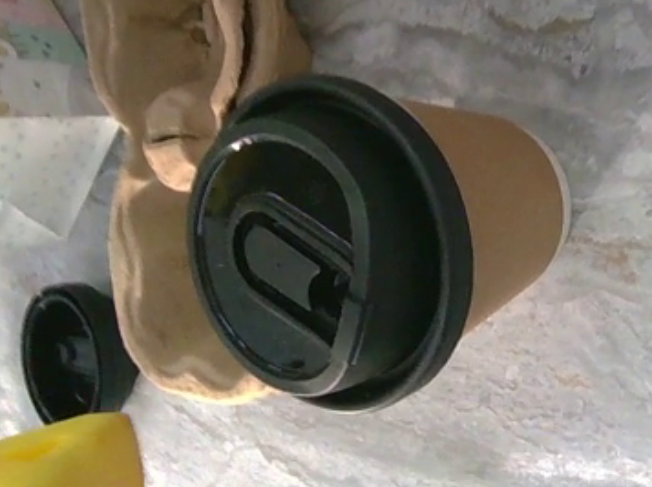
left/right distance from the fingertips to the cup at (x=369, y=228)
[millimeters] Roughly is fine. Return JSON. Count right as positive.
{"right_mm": -9}

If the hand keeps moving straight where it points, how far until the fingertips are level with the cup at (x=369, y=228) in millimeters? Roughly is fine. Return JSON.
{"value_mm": 65}

